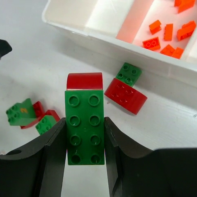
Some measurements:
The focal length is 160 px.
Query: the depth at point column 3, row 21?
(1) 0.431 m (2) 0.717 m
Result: 1
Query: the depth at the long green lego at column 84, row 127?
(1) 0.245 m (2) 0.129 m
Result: 2
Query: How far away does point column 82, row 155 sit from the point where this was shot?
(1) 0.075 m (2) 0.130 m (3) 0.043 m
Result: 2
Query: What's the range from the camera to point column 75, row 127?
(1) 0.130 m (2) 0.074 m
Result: 1
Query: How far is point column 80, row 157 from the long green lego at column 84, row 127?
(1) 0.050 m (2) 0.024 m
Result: 2
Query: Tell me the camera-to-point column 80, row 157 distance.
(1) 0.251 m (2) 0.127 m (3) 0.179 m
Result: 2
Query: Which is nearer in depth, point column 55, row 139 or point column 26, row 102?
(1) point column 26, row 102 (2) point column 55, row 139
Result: 2
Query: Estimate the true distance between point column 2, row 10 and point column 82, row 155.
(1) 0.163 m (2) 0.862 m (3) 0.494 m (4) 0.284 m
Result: 3
